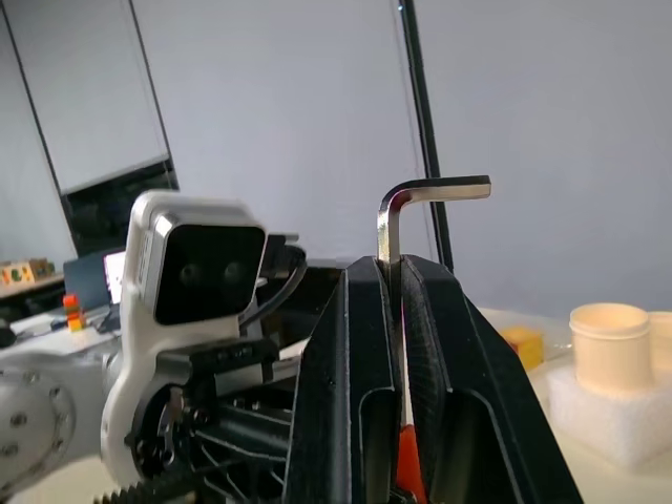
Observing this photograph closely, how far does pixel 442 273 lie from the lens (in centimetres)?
7.9

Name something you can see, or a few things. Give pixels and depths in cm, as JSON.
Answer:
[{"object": "loose hex key", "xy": [392, 224], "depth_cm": 9.8}]

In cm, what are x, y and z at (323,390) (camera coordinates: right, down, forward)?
(-0.1, 2.0, 6.0)

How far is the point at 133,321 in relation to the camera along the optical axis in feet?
0.475

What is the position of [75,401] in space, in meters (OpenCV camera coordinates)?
(-0.111, 0.065, 0.178)

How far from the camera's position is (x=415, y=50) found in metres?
0.889

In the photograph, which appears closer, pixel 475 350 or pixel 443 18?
pixel 475 350

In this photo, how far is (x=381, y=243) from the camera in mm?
98

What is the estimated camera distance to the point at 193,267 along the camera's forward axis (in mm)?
144

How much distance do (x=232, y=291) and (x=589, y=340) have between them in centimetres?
32.6

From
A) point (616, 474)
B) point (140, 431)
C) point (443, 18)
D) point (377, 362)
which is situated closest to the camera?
point (377, 362)

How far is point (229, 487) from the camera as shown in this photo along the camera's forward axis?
109 millimetres

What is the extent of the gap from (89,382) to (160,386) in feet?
0.213

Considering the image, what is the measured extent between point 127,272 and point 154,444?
0.196 feet

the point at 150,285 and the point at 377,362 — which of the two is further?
the point at 150,285

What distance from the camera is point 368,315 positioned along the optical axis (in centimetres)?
6.8

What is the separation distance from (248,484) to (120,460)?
0.061 m

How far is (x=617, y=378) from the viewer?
1.089 ft
